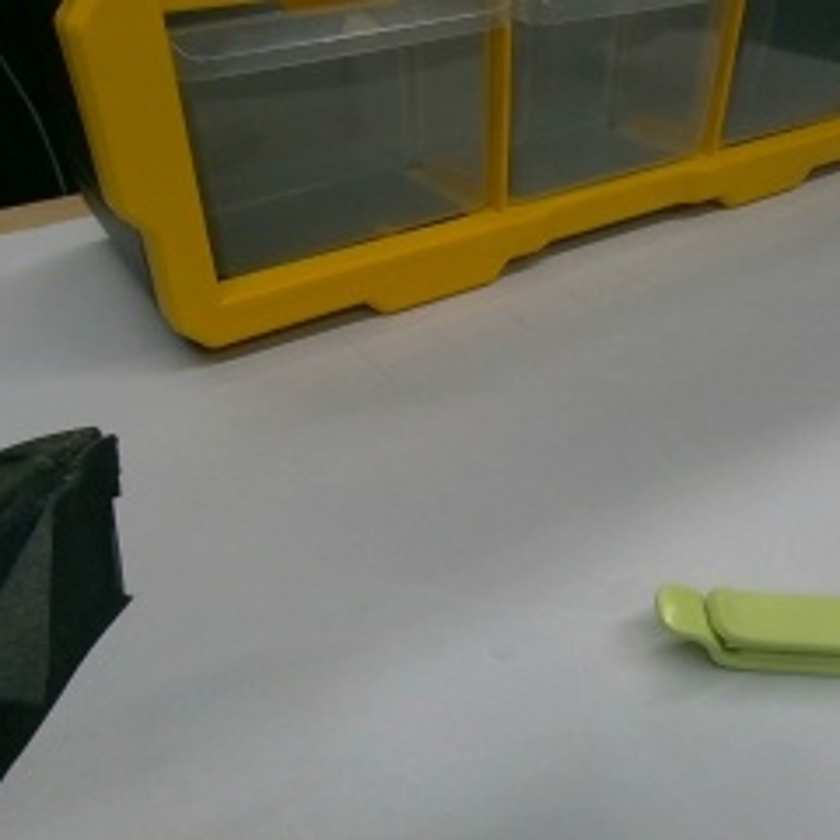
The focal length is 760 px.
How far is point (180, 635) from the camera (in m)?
0.172
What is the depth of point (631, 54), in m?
0.303
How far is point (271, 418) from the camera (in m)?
0.240
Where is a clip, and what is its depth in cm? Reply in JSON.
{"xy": [782, 631], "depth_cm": 15.4}
